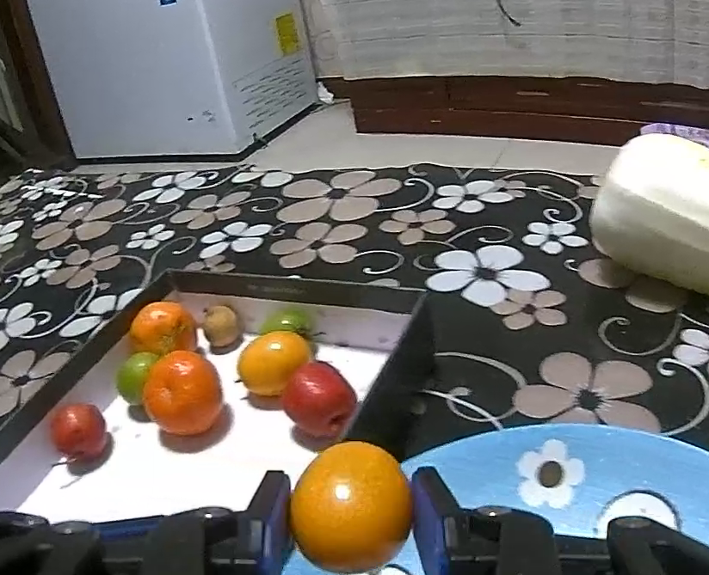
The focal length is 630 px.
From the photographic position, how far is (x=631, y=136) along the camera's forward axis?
1.595m

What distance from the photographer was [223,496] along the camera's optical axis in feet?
0.915

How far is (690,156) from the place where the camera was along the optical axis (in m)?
0.326

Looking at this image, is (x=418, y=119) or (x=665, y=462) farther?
(x=418, y=119)

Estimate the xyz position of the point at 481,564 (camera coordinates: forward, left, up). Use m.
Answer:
(0.092, -0.020, -0.043)

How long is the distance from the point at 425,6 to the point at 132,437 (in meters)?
1.622

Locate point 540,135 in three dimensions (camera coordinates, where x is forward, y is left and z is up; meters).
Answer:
(1.730, -0.527, 0.437)

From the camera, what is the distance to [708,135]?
144.0cm

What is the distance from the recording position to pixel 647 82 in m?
1.507

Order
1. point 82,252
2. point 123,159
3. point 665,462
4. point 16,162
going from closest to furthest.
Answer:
point 665,462 → point 82,252 → point 16,162 → point 123,159

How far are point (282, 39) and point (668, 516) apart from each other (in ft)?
6.988

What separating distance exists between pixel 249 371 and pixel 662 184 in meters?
0.246

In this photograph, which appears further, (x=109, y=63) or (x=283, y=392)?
(x=109, y=63)

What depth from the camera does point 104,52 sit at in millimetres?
1942

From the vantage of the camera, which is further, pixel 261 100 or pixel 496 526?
pixel 261 100

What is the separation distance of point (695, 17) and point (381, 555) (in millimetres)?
1659

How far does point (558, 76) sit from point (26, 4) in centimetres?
184.0

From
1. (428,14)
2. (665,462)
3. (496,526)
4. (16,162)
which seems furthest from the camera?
(428,14)

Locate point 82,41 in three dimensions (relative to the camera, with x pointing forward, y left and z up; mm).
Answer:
(1955, 932, 864)

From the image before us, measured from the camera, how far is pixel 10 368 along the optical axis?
1.334 ft

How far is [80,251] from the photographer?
54.4cm

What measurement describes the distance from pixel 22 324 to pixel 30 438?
187 mm

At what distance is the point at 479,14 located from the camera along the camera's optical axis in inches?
63.22
